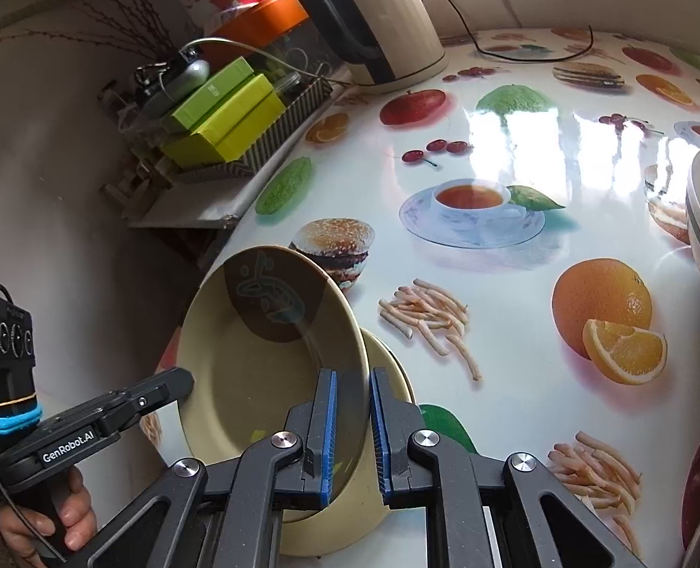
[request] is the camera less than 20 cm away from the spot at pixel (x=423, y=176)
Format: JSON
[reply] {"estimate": false}
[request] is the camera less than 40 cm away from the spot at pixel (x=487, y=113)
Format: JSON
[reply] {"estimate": true}
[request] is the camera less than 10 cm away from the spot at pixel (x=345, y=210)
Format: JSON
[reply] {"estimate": false}
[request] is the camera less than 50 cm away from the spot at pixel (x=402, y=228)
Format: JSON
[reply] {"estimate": true}
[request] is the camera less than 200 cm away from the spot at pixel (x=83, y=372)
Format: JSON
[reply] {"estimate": true}
